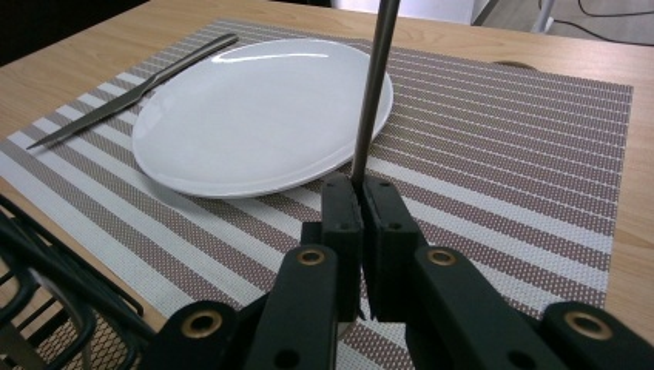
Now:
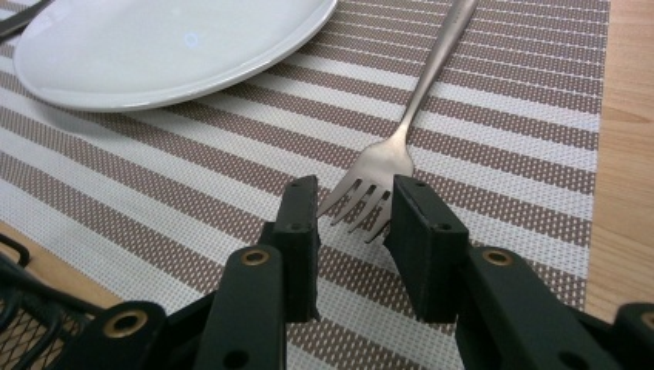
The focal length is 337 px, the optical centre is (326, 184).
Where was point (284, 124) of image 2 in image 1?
hidden
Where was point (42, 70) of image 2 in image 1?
[152, 151]
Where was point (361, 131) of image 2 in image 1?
hidden
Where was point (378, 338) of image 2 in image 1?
out of view
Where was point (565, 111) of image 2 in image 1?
[582, 231]
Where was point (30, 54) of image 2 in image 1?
[143, 137]
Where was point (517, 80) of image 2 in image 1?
[541, 196]
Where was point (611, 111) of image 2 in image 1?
[623, 235]
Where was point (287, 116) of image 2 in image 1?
hidden
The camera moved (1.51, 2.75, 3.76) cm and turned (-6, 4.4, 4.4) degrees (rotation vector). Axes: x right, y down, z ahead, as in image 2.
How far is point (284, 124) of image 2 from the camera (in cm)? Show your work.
Match in image 1: hidden, so can't triangulate
Depth by eye ≈ 16.0 cm
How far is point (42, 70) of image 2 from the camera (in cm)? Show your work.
Match in image 1: (152, 151)
Lens distortion: small
Without the rotation = (152, 151) rotated by (6, -4.4, -4.4) degrees = (111, 128)
Shift in x = 111 − 42 = 69 px
Pixels from centre = 111 − 326 = -215 px
Depth = (focal length × move right − pixels from centre × move ahead) / shift = (337 × 1.51 − (-215) × 3.76) / 69 = (508.87 − (-808.4)) / 69 = 1317.27 / 69 = 19.1 cm
